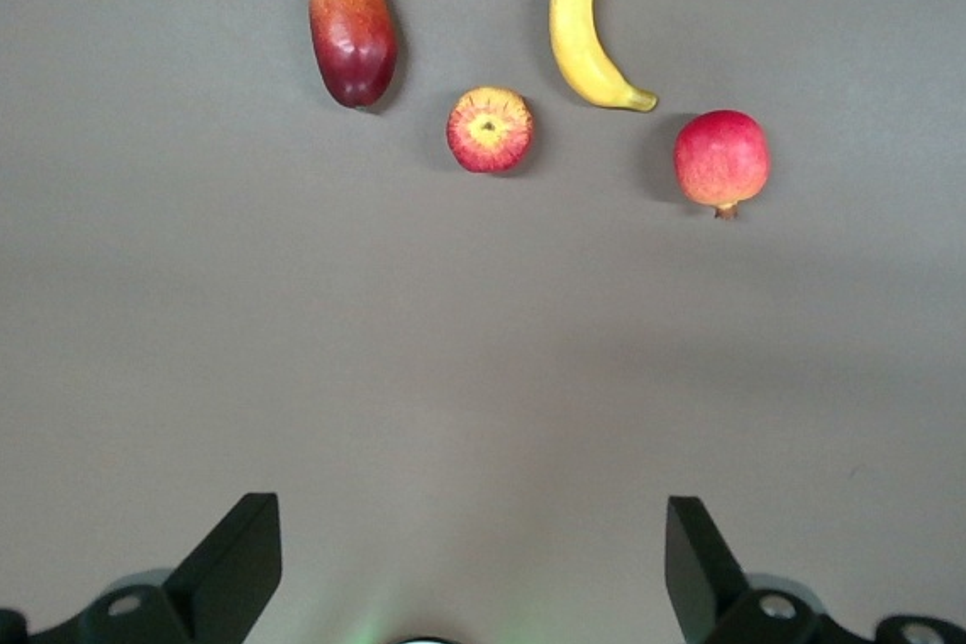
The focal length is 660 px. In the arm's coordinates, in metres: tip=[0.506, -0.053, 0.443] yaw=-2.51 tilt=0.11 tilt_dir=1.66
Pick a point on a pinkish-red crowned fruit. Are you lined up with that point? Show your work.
Pinkish-red crowned fruit: pixel (719, 160)
Where the gripper would land: (530, 260)
Offset right in the picture: about 0.151 m
Offset up in the picture: about 0.088 m
Picture right, in the arm's axes = (cos(yaw), sin(yaw)) = (cos(-2.51), sin(-2.51)) = (-0.807, -0.590)
Picture up, in the arm's axes = (-sin(yaw), cos(yaw)) = (0.590, -0.807)
Move = offset right * picture right + offset up * picture up = 0.151 * (-0.807, -0.590) + 0.088 * (0.590, -0.807) = (-0.070, -0.160) m
New position = tip + move = (0.506, -0.053) + (-0.070, -0.160) = (0.436, -0.213) m
Distance to move = sqrt((-0.070)^2 + (-0.160)^2) = 0.175 m
Lined up (within 0.02 m)? 0.175 >= 0.02, so no
